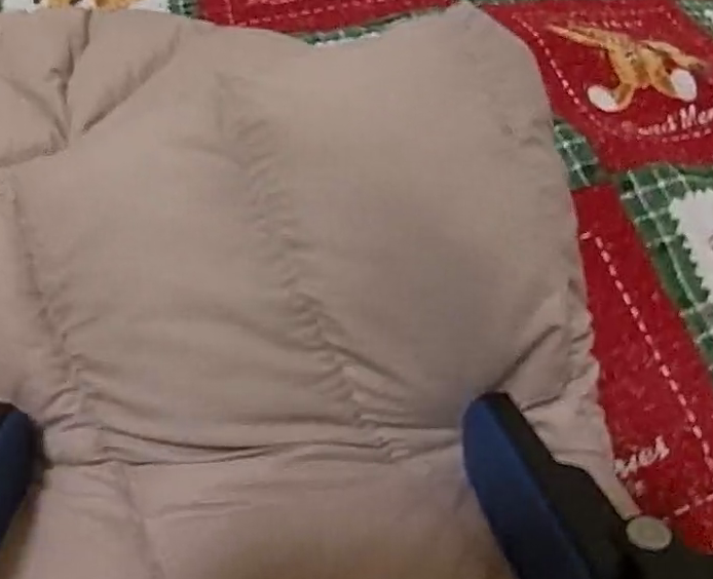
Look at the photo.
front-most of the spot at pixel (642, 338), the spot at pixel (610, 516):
the spot at pixel (610, 516)
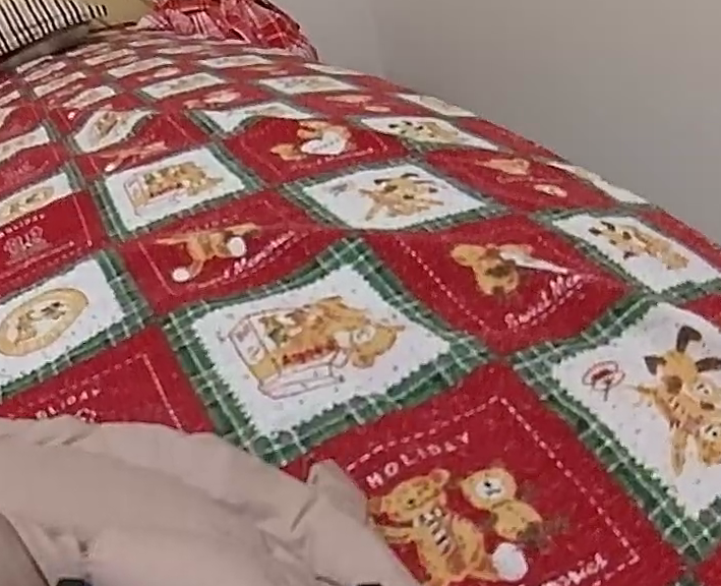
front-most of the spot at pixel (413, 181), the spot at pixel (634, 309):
the spot at pixel (634, 309)
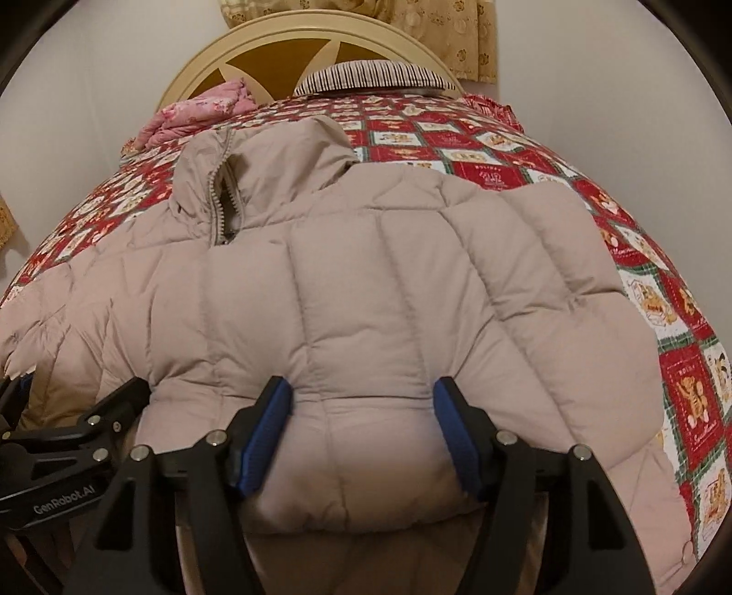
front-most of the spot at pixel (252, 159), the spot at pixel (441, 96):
the spot at pixel (252, 159)
